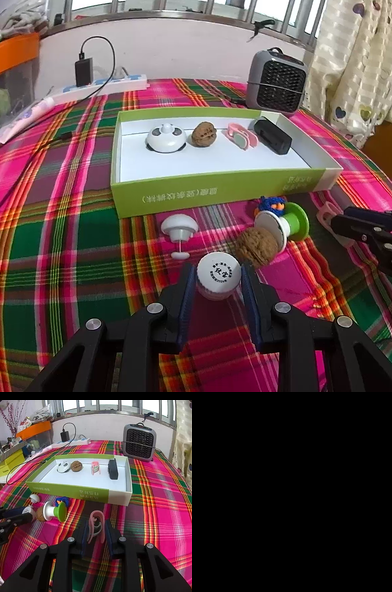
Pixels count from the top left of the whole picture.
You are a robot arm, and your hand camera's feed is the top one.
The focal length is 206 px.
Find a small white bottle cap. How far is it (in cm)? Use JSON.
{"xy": [218, 278], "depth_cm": 11.4}
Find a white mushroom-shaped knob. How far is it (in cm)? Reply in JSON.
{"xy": [179, 228], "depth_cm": 13.6}
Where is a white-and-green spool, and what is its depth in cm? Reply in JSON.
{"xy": [284, 222], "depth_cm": 14.6}
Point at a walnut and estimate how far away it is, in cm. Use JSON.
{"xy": [256, 246], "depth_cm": 13.3}
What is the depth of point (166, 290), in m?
0.091
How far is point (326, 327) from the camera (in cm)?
6.7
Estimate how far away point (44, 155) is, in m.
0.190
